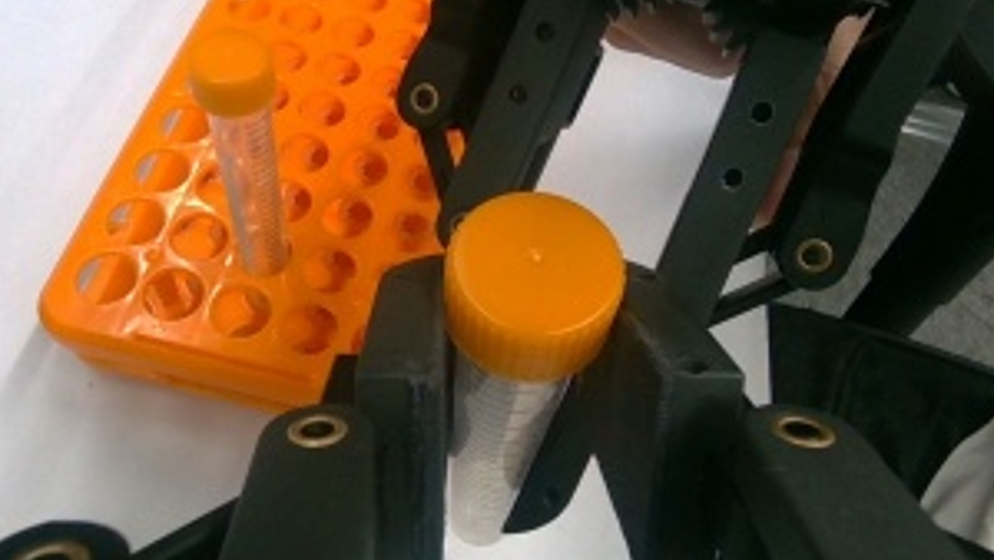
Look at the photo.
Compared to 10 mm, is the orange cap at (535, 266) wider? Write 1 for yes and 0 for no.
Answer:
1
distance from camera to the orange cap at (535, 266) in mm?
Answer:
About 86 mm.
